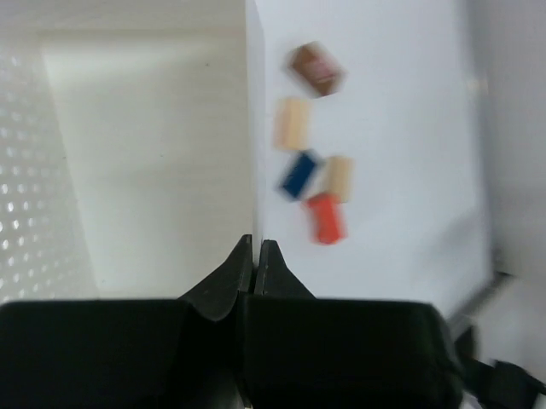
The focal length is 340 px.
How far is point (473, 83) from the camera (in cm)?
66.0
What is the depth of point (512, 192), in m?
0.703
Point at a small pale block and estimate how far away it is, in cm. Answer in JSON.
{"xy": [294, 108], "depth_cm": 41.9}
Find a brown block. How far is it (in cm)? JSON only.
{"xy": [311, 63], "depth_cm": 39.5}
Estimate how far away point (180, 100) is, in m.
0.173
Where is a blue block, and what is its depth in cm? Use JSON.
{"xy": [305, 164], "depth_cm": 42.3}
